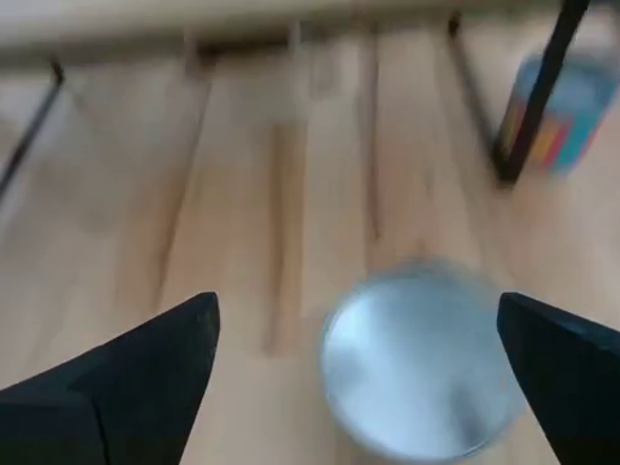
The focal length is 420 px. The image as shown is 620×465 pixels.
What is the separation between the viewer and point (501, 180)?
28.7 centimetres

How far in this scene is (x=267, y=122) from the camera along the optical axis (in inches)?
14.41

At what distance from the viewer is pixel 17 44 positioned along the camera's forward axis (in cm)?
20.2

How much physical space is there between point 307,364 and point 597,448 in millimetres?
178

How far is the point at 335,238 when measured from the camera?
0.286 metres

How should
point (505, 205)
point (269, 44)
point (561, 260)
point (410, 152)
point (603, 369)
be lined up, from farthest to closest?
point (269, 44), point (410, 152), point (505, 205), point (561, 260), point (603, 369)

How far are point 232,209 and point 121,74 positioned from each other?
0.772 ft

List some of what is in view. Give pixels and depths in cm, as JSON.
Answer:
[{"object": "bluish can", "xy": [558, 110], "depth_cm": 25.3}]

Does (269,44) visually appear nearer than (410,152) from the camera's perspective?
No

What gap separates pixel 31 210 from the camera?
1.123 feet

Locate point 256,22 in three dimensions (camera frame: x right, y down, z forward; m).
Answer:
(-0.024, -0.096, 0.194)

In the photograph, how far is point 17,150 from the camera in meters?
0.388

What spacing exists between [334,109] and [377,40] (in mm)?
109

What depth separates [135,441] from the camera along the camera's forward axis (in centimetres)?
6.8

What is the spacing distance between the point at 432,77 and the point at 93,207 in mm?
305

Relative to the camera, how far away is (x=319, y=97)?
1.233 feet

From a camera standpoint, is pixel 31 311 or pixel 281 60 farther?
pixel 281 60

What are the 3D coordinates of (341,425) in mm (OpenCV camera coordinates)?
(16, 101, 218)
